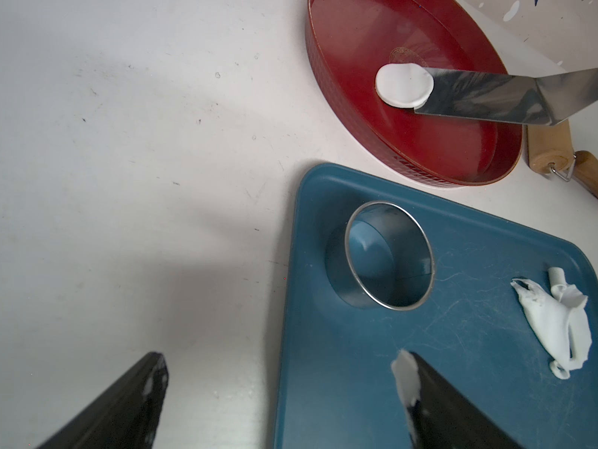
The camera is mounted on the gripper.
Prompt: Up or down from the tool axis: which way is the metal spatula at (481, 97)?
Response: In the end effector's frame, pointing straight at the metal spatula at (481, 97) requires the gripper to move up.

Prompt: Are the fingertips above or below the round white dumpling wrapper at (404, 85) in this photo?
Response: The fingertips appear below the round white dumpling wrapper at (404, 85) in the photo.

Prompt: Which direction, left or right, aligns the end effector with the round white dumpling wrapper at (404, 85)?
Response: It's right for the round white dumpling wrapper at (404, 85).

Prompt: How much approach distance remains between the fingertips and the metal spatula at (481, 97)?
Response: About 238 mm, forward only.

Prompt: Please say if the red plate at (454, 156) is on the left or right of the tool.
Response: Going by the photo, right.

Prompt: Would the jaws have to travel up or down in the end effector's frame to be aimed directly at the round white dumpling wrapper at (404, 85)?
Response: For pointing at the round white dumpling wrapper at (404, 85), the required vertical shift in the end effector's frame is up.

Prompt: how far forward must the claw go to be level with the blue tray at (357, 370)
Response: 49 mm ahead.

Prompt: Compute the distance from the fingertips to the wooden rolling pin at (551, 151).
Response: 422 mm away.

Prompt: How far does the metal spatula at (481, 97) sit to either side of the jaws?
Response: Just about 215 mm to the right.

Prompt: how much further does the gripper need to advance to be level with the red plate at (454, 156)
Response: About 223 mm, forward only.

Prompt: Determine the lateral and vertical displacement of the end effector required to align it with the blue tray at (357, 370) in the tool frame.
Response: Aligning the claw with the blue tray at (357, 370) in the gripper's frame takes 50 mm to the right and 79 mm down.

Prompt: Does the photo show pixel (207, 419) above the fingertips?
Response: No.

